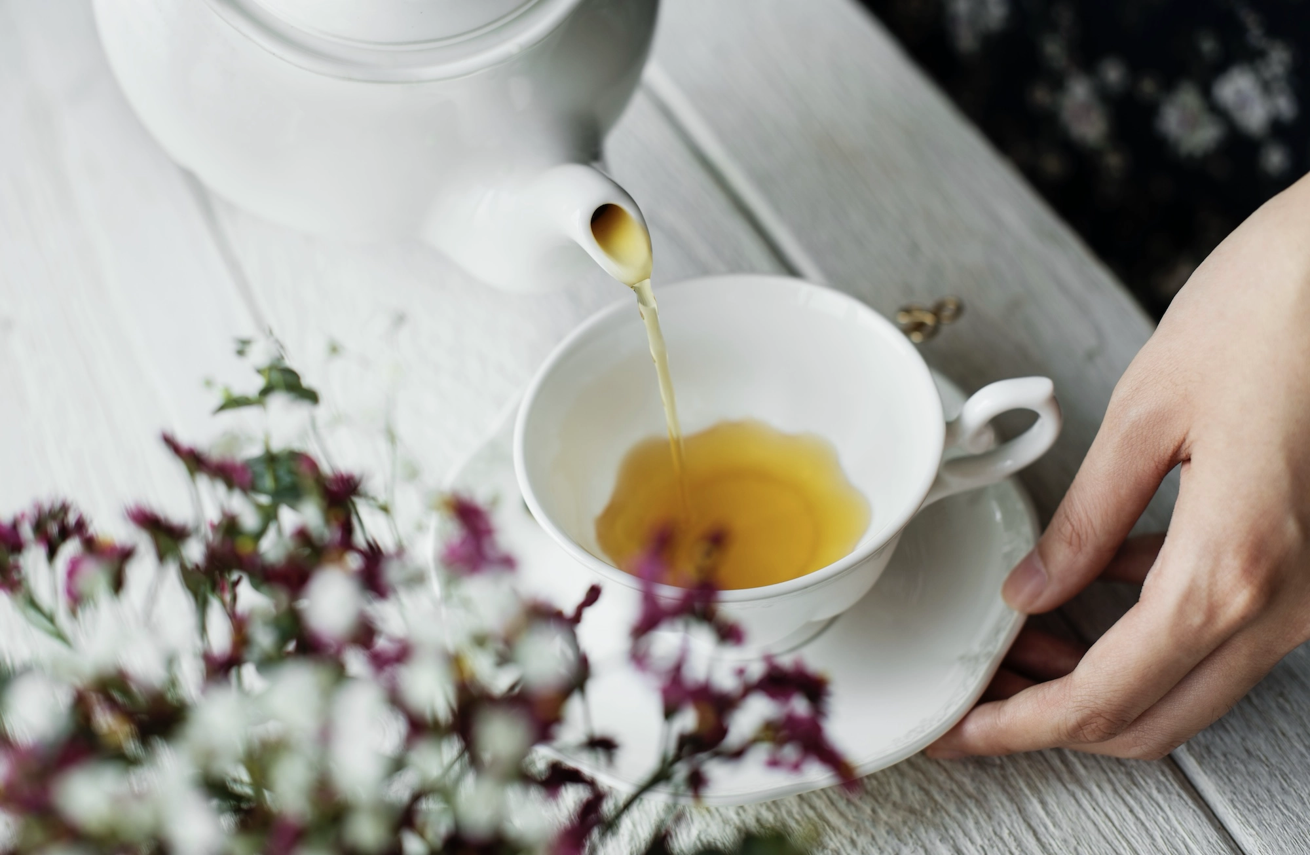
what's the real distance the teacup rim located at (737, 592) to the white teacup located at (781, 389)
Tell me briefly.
I get 10.1cm.
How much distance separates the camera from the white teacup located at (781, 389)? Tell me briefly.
I'd estimate 39.2cm.
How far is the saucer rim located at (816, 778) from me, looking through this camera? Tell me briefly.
31.5cm.
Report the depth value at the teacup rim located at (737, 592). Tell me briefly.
About 30.4cm.
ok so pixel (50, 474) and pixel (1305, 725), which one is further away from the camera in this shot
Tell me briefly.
Pixel (50, 474) is deeper.
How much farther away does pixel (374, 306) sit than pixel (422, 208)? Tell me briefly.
It's 6.8cm farther away.
